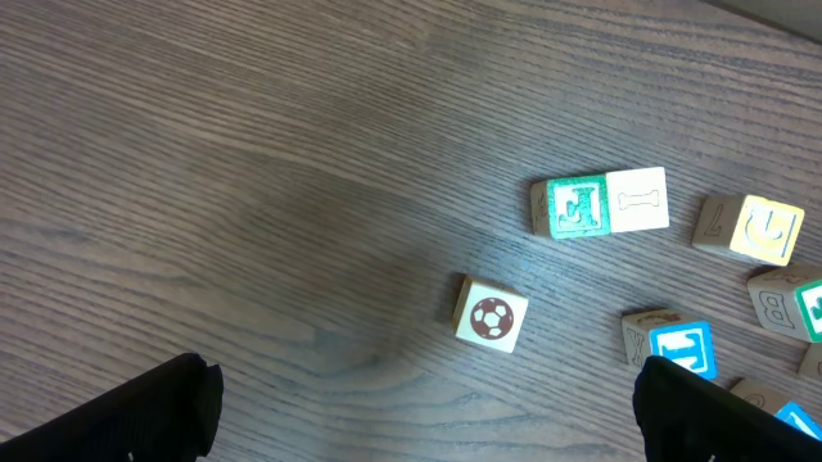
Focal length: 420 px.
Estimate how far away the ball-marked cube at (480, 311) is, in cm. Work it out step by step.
Real span: about 3.3 cm
Edges: (457, 305), (522, 323)
Apparent span = sqrt((522 - 457)^2 + (323 - 305)^2) = 67 px
Depth = focal length * real span / apparent span = 420 * 3.3 / 67 = 20.7 cm
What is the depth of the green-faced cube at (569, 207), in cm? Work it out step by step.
Real span: about 2.9 cm
Edges: (567, 179), (572, 236)
Apparent span = sqrt((572 - 567)^2 + (236 - 179)^2) = 57 px
Depth = focal length * real span / apparent span = 420 * 2.9 / 57 = 21.4 cm
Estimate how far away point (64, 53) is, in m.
0.24
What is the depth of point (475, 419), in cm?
24.3
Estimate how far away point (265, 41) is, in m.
0.24
